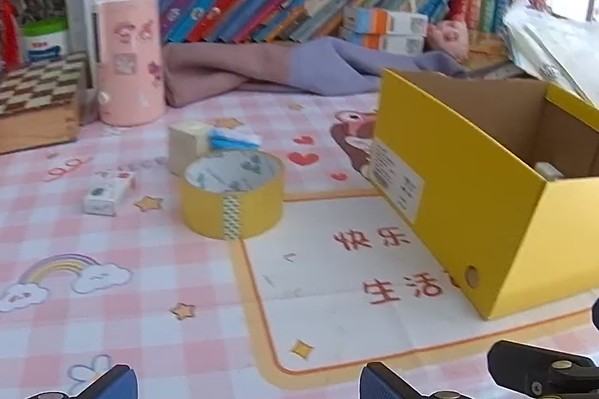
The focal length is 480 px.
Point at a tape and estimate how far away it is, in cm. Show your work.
Pixel: (233, 193)
Opposite edges: (180, 195), (282, 195)
Apparent size = 282 - 180 = 102 px
True size ≈ 8.3 cm
Depth = focal length * true size / apparent size = 480 * 8.3 / 102 = 39.1 cm
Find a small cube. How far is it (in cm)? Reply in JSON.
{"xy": [190, 135], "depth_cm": 42.3}
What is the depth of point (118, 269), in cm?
35.0
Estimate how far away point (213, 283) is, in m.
0.34
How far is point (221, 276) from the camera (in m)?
0.35
